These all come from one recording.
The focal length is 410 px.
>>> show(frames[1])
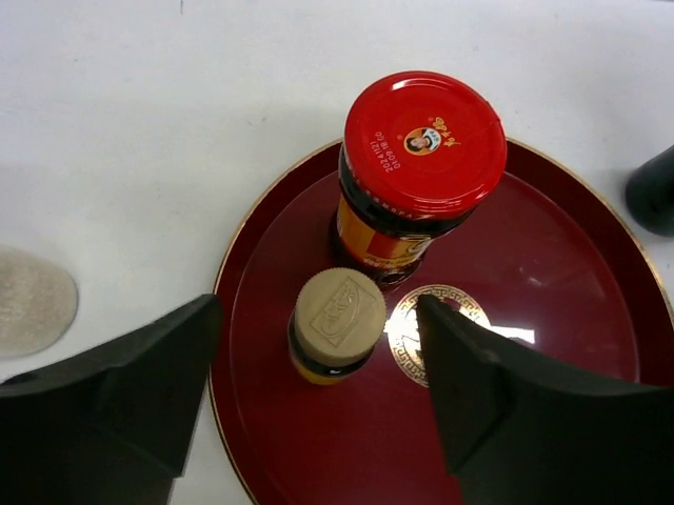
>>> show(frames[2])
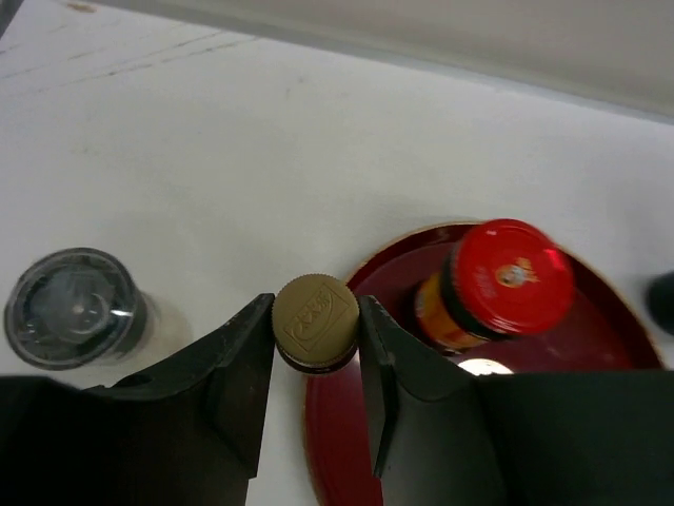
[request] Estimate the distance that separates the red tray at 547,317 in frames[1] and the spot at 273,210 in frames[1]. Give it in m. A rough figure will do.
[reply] approx. 0.21 metres
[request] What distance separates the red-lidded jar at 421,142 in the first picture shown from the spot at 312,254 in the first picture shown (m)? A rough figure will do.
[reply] approx. 0.14 metres
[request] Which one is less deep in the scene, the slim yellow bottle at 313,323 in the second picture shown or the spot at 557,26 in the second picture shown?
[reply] the slim yellow bottle at 313,323 in the second picture shown
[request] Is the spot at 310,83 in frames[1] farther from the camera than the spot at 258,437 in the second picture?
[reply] yes
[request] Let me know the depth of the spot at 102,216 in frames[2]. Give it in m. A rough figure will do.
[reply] approx. 0.36 metres
